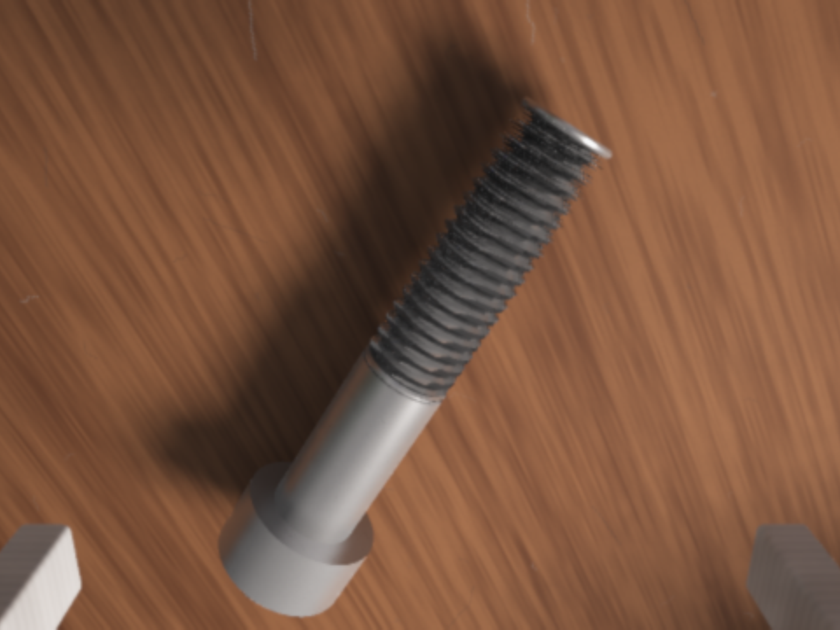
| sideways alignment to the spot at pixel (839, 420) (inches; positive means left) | -4 |
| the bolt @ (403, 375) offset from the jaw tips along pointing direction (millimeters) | 49 |
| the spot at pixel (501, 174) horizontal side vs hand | right |
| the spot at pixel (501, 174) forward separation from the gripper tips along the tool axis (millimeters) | 53 |
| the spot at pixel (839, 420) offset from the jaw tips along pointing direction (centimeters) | 7 |
